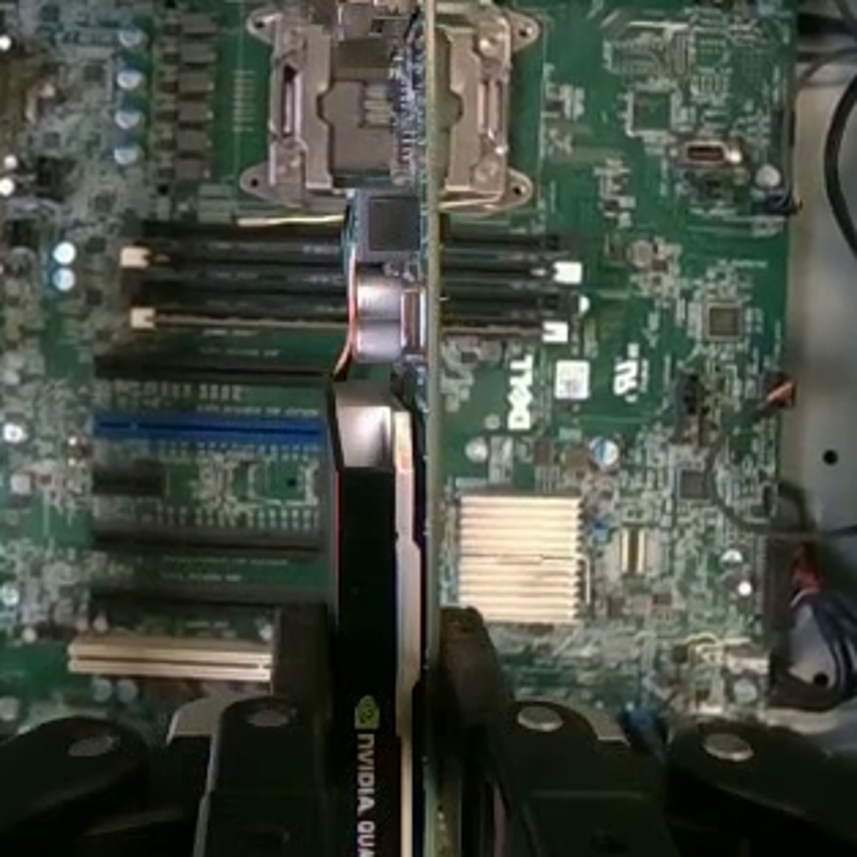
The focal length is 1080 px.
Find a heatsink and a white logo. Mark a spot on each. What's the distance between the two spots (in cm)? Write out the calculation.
Heatsink: at (522, 558), depth: about 37.5 cm
White logo: at (525, 391), depth: about 38.1 cm
Offset across the image: about 5.8 cm
Depth offset = 38.1 - 37.5 = 0.6 cm
Distance = sqrt(offset across the image^2 + depth offset^2) = sqrt(5.8^2 + 0.6^2) = 5.8 cm
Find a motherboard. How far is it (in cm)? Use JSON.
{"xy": [629, 189], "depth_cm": 37.9}
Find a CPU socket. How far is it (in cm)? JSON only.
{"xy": [481, 110], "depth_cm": 37.5}
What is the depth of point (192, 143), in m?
0.38
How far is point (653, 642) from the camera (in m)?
0.38
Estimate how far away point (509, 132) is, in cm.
37.9
